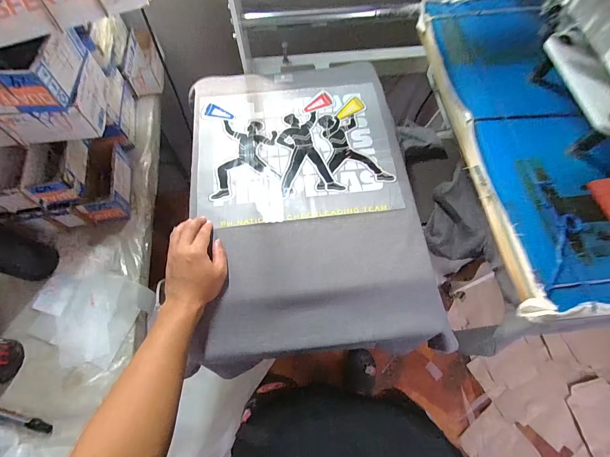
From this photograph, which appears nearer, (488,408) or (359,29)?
(359,29)

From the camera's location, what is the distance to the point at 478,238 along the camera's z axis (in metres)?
0.61

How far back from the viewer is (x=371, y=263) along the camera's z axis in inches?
20.44

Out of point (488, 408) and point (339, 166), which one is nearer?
point (339, 166)

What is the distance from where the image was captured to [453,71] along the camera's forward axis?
1.791 feet

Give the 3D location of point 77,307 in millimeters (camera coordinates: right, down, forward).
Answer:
(-471, 164, 635)

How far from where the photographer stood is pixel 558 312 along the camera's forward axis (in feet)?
1.19

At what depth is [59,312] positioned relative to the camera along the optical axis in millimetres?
627

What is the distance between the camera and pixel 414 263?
0.52 m

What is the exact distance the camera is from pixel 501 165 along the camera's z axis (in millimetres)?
461

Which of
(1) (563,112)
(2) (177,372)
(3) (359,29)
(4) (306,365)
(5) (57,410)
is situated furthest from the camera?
(4) (306,365)

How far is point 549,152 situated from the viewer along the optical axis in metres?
0.45

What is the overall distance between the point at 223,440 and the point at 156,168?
678 millimetres

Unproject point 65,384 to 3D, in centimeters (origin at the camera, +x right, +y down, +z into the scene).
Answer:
(-44.8, 29.3, 57.6)

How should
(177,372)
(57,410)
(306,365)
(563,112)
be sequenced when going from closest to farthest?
(177,372) → (563,112) → (57,410) → (306,365)

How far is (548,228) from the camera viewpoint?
0.41 m

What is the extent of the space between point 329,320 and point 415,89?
3.593 feet

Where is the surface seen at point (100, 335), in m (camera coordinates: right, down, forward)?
(-0.404, 0.211, 0.608)

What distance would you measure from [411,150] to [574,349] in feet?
4.45

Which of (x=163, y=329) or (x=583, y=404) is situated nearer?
(x=163, y=329)

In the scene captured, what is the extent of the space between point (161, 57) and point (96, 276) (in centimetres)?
63.9

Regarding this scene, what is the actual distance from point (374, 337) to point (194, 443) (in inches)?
23.34

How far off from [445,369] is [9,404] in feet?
4.54
